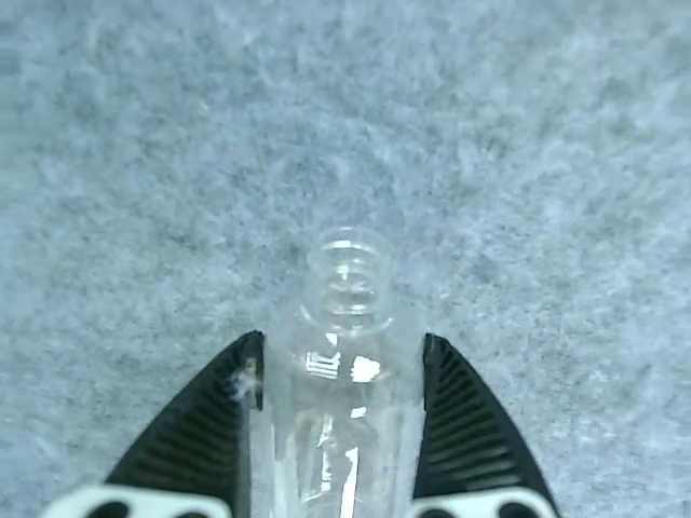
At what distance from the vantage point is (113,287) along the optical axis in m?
0.143

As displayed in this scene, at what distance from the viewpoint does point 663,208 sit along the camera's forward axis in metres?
0.114

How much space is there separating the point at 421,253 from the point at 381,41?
0.051 metres

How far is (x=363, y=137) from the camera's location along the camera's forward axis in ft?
0.370

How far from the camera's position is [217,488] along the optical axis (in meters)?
0.080

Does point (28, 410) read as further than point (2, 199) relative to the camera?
Yes

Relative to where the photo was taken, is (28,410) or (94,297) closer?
(94,297)

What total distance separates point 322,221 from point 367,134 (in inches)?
1.00

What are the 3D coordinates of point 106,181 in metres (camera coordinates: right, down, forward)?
(-0.065, -0.020, 0.126)

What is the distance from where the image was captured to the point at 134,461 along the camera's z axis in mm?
81

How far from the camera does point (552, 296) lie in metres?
0.128

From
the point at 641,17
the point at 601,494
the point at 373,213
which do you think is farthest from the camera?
the point at 601,494

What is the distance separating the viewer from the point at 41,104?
117 millimetres

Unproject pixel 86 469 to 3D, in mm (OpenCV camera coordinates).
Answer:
(-106, 82, 190)

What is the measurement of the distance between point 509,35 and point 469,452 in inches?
3.22

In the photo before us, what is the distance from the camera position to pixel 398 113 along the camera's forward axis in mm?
109

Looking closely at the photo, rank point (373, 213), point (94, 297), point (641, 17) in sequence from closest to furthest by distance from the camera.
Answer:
point (641, 17) < point (373, 213) < point (94, 297)

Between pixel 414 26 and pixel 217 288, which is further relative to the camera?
pixel 217 288

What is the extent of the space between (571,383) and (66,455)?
0.604ft

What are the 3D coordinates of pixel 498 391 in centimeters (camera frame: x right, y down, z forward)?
(4.2, 4.0, 14.7)

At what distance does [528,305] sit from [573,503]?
0.087 m

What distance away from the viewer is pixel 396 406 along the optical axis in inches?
5.43

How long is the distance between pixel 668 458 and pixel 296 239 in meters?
0.136
